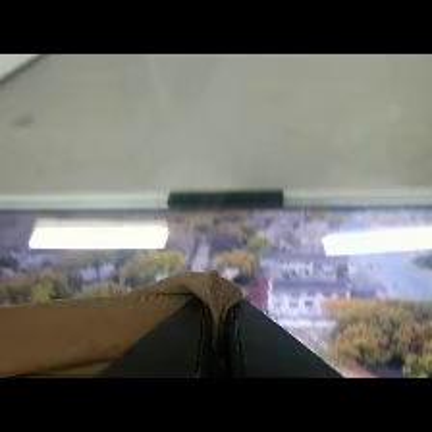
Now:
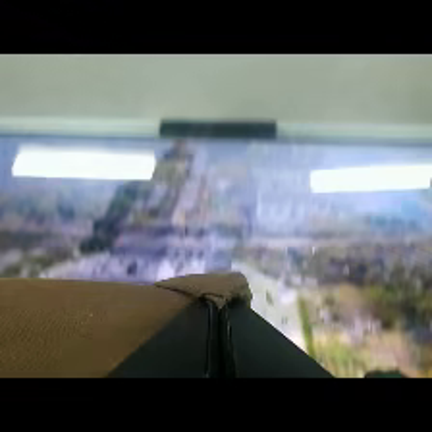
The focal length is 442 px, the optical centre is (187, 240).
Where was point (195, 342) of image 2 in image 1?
on the gripper
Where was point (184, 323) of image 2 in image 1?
on the gripper
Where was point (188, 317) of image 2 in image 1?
on the gripper
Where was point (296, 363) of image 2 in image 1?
on the gripper
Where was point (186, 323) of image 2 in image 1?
on the gripper
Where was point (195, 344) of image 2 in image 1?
on the gripper
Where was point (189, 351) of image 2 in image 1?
on the gripper
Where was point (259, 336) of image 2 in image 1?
on the gripper
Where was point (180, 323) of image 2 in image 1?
on the gripper
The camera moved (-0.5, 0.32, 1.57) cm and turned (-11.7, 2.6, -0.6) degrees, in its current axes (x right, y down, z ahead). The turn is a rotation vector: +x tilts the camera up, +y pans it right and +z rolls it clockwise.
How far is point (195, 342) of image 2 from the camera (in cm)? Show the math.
Match in image 1: it moves with the camera, so can't triangulate
Depth by eye: about 12.0 cm
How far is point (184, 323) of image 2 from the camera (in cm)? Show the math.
Match in image 1: it moves with the camera, so can't triangulate
Depth by eye: about 13.5 cm
